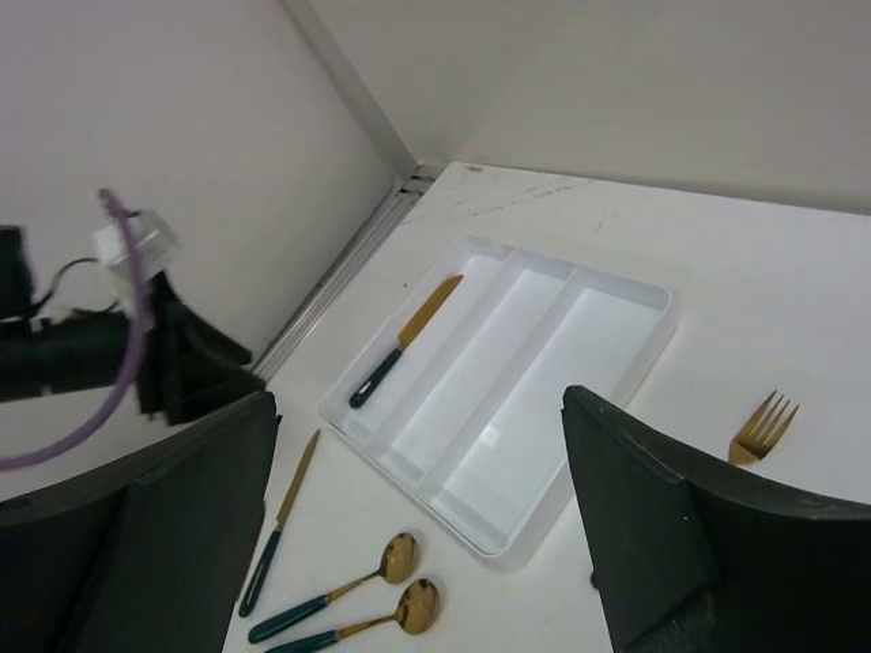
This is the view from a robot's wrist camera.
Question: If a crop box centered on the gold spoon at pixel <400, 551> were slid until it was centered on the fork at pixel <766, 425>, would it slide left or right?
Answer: Right

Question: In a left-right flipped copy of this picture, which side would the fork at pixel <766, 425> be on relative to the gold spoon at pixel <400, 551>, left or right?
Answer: Left

